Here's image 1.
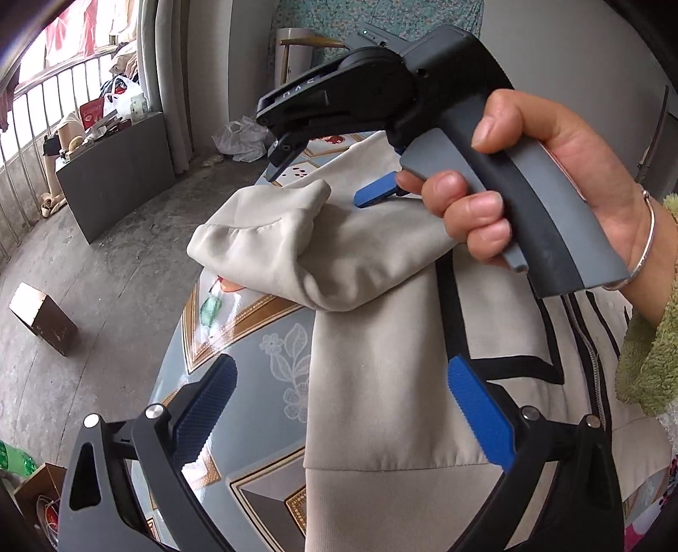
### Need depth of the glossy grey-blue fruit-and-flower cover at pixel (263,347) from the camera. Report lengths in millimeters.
Approx. 140 mm.

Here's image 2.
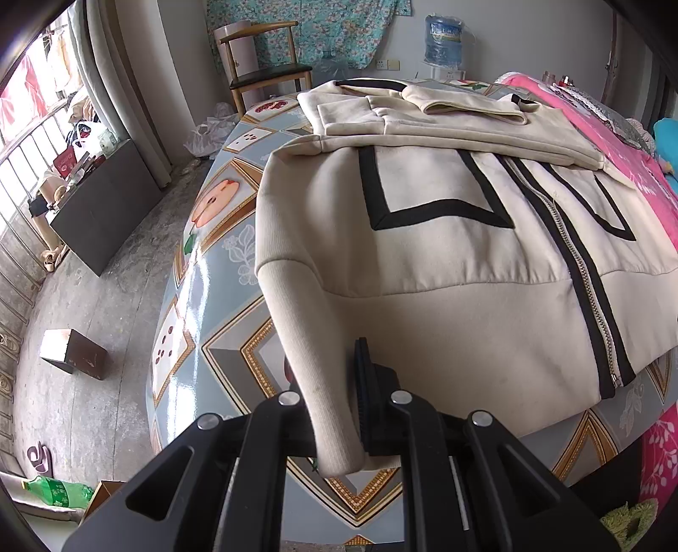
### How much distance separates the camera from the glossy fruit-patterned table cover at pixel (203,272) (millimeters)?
Approx. 180 mm.

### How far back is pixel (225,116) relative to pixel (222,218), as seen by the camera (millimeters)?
Approx. 999 mm.

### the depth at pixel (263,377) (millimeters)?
Approx. 130 mm.

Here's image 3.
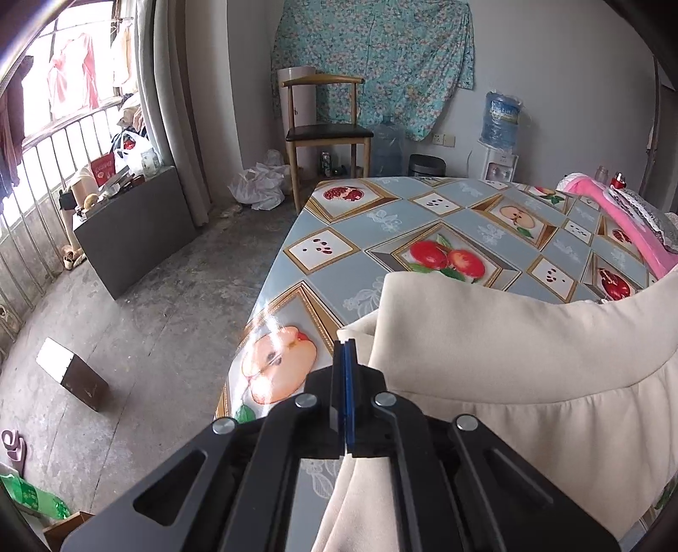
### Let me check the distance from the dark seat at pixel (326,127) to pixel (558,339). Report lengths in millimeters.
Approx. 1380 mm.

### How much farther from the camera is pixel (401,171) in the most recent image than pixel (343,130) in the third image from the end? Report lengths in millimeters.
1441 mm.

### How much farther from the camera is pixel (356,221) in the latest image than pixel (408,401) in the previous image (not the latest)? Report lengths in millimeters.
256 mm.

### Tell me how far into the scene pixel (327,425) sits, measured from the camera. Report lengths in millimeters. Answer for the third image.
Approx. 75 mm.

